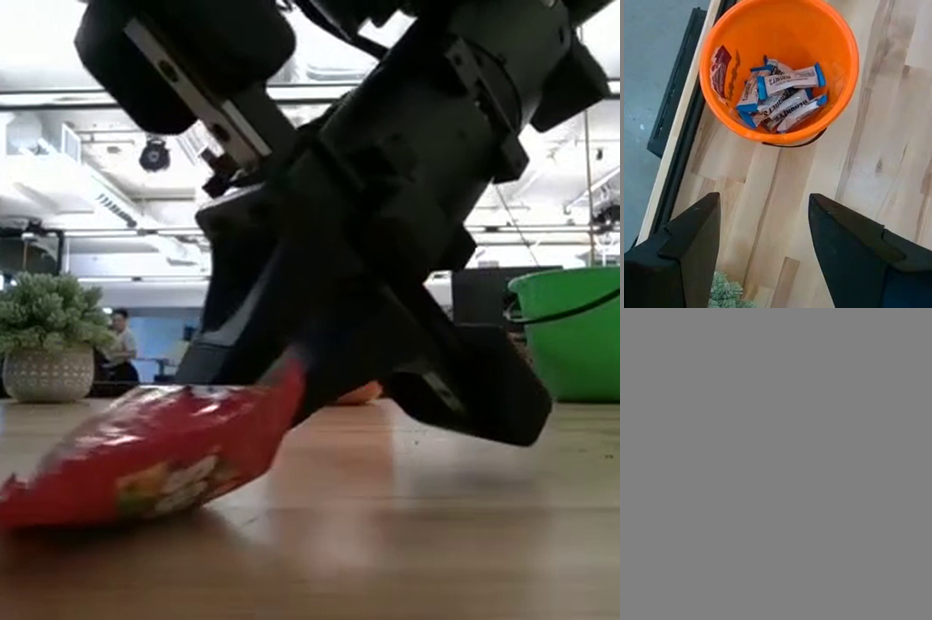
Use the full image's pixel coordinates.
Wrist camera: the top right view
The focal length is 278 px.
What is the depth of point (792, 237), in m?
0.409
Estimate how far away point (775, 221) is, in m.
0.414
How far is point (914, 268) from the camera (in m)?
0.054
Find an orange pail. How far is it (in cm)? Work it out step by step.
Pixel: (850, 51)
Edges: (699, 73), (859, 73)
Size in pixels = 859 - 699 = 160 px
Real size ~ 16.9 cm
Distance from the camera = focal length * real size / size in pixels = 278 * 16.9 / 160 = 29.4 cm
